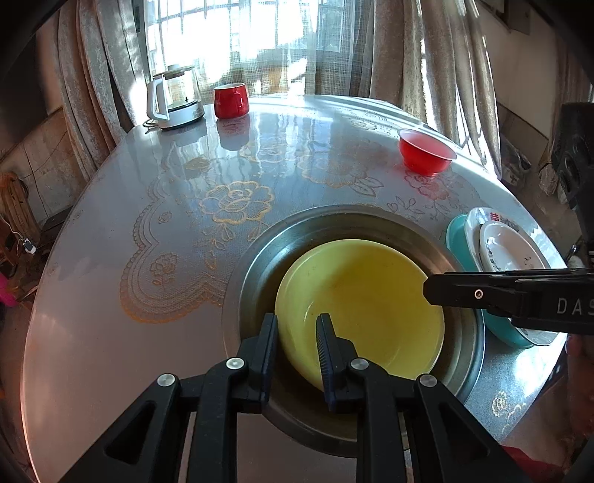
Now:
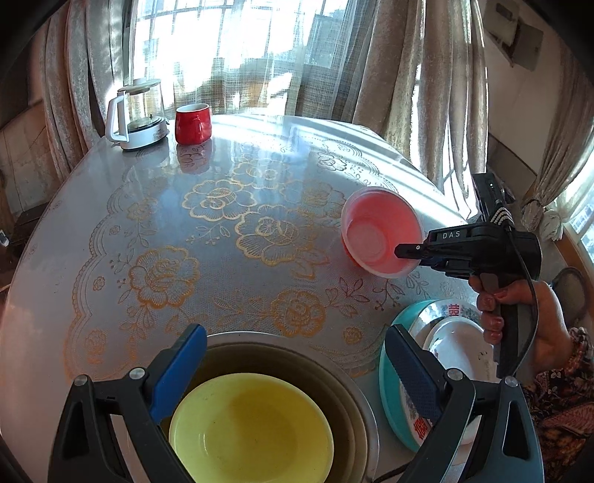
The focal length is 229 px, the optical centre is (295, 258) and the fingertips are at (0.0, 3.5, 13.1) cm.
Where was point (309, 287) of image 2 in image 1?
[373, 202]
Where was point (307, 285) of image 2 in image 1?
[371, 200]
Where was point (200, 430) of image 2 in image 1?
[306, 309]
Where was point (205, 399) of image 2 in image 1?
[307, 275]
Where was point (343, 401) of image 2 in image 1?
[436, 263]
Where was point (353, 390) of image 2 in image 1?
[442, 249]
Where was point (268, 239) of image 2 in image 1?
[328, 171]
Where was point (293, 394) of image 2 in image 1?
[393, 256]
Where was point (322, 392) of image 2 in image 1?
[414, 258]
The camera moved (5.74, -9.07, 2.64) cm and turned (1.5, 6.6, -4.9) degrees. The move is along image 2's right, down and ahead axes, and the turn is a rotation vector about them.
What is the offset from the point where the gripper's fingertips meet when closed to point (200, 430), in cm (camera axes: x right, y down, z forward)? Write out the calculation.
Match in image 1: (306, 309)
Lens distortion: too large to triangulate
Depth ≈ 13.0 cm
Right of the camera ≈ -7.4 cm
Down from the camera ≈ 13.4 cm
Offset = (right, down, depth) - fingertips = (-7.4, 13.4, 13.0) - (0.0, 3.5, 13.1) = (-7.4, 9.9, -0.1) cm
Is that point where the fingertips would close? no
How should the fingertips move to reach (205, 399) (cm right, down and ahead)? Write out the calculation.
Match in image 1: (307, 275)
Lens distortion: too large to triangulate
Depth ≈ 13.5 cm
Right of the camera ≈ -6.6 cm
Down from the camera ≈ 10.4 cm
Offset = (right, down, depth) - fingertips = (-6.6, 10.4, 13.5) - (0.0, 3.5, 13.1) = (-6.6, 6.9, 0.4) cm
Is that point where the fingertips would close? no
